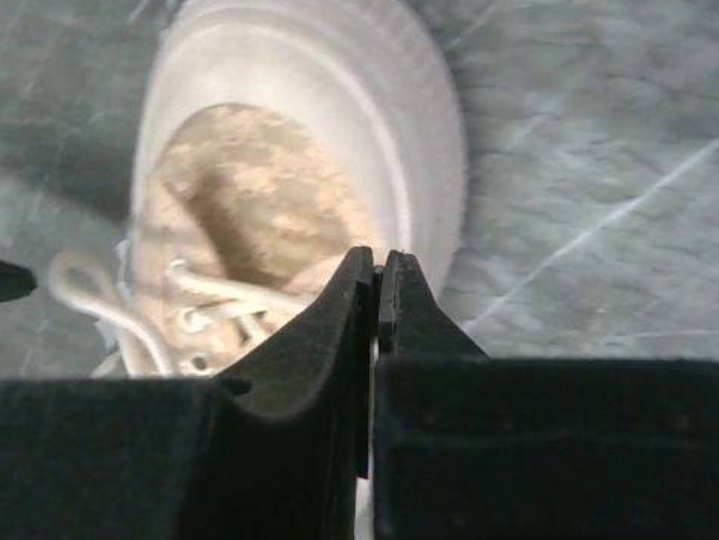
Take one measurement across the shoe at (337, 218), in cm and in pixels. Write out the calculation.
Real span ≈ 10.0 cm
Opposite edges: (141, 122), (447, 272)
Apparent span = √((447 - 141)² + (272 - 122)²) = 341 px
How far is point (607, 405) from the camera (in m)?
0.033
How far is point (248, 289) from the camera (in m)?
0.190
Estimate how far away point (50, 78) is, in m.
0.238
